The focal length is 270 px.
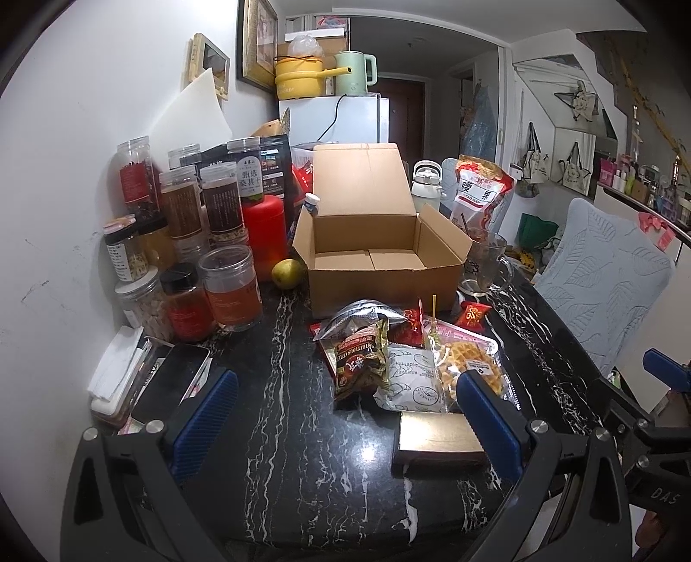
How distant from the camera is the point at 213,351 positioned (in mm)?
346

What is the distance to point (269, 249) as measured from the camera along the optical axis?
18.33 inches

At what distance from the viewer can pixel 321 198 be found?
22.43 inches

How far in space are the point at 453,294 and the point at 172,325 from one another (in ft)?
1.457

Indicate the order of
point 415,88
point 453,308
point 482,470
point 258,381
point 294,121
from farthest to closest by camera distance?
point 415,88, point 294,121, point 453,308, point 258,381, point 482,470

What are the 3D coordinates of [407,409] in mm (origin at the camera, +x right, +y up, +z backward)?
(66, -121, -250)

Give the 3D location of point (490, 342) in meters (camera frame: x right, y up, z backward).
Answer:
(0.203, -0.070, -0.325)

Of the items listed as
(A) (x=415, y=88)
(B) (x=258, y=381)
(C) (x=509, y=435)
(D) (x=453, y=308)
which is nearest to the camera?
(C) (x=509, y=435)

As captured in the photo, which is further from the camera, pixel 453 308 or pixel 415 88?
pixel 415 88

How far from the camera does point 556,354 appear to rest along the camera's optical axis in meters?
0.319

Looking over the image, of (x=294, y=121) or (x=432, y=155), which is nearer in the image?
(x=294, y=121)

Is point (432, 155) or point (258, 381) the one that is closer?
point (258, 381)

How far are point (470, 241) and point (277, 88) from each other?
1146 mm

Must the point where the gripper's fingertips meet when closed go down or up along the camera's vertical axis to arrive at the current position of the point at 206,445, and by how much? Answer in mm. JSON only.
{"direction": "down", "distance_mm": 20}

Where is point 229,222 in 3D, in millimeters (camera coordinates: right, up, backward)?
(-176, 107, -371)

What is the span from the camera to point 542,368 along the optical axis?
300 mm

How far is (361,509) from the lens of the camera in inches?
7.11

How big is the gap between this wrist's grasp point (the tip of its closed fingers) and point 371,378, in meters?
0.148

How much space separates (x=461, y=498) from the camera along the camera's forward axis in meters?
0.178

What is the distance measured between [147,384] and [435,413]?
0.364 m

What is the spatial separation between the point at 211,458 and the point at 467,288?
0.477m

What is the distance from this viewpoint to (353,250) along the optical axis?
1.972 feet

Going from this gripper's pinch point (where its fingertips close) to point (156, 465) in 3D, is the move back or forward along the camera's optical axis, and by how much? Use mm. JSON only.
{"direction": "back", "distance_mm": 85}

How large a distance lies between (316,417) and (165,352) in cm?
25.4

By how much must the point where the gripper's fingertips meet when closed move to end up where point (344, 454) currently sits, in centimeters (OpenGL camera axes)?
(0.0, -12.8, -10.1)

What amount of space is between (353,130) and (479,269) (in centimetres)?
97.6

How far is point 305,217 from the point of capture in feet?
1.617
